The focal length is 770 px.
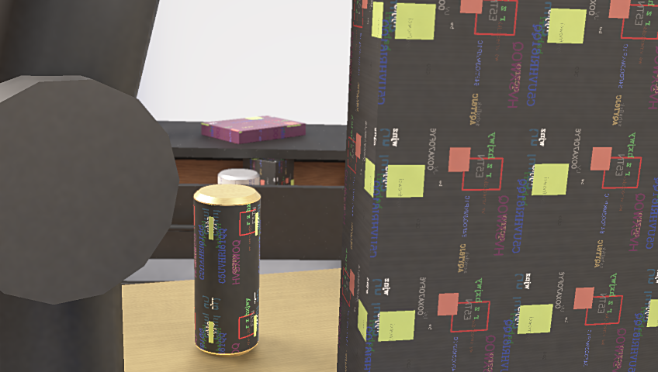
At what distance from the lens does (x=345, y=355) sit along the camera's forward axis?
35.9cm

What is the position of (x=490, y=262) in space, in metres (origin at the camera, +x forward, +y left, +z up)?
(0.322, -0.067, -0.032)

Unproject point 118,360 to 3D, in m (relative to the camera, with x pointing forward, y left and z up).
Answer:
(0.427, 0.117, -0.097)

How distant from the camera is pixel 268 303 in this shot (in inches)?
28.99

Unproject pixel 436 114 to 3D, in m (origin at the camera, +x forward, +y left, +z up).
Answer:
(0.301, -0.042, 0.028)

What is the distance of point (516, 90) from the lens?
305mm

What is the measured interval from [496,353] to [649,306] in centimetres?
7.3

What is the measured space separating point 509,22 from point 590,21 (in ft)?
0.112

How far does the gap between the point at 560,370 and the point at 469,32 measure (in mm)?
156

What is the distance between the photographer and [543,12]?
0.983ft

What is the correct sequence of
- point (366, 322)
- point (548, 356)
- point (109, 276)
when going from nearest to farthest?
point (366, 322) → point (548, 356) → point (109, 276)

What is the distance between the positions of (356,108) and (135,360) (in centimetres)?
37.1

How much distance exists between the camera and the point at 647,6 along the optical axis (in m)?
0.307

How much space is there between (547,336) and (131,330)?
43.0 cm

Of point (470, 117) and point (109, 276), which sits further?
point (109, 276)

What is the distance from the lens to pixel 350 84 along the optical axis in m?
0.342

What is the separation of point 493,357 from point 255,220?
1.009ft

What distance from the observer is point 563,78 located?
0.308 meters

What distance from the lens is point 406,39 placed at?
0.957ft

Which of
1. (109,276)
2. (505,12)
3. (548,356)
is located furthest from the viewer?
(109,276)

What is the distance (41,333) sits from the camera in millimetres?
383

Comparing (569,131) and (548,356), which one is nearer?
(569,131)
